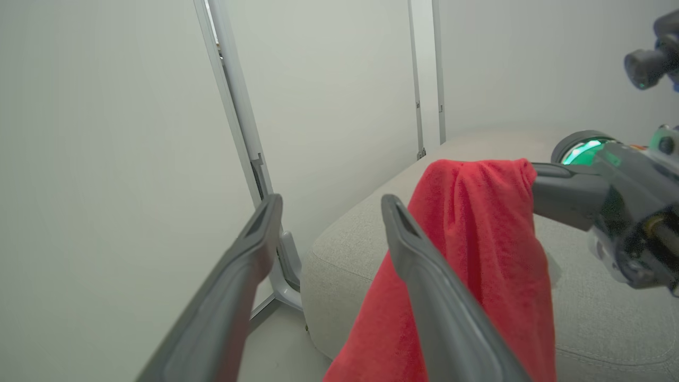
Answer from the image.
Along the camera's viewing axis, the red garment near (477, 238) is 139 mm out.
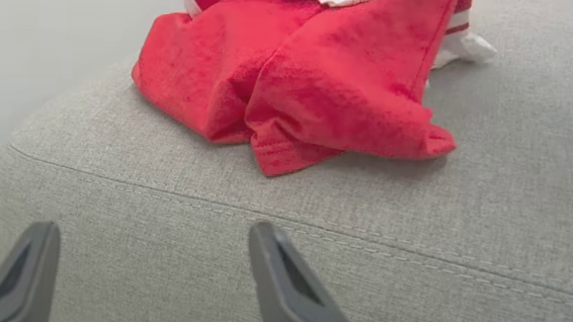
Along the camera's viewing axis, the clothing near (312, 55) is 259 mm out.
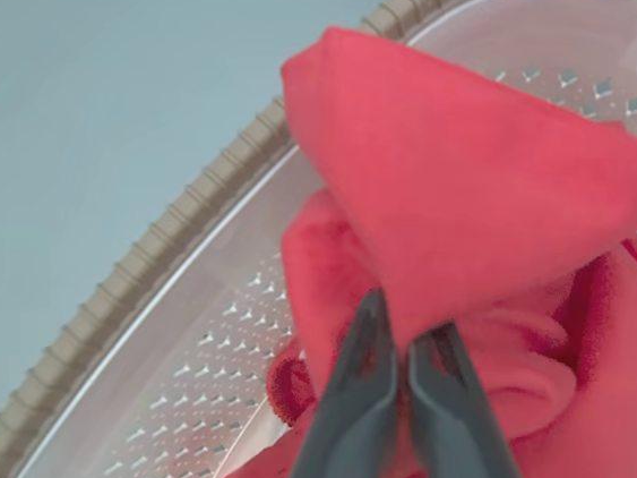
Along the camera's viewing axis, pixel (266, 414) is 270 mm out.
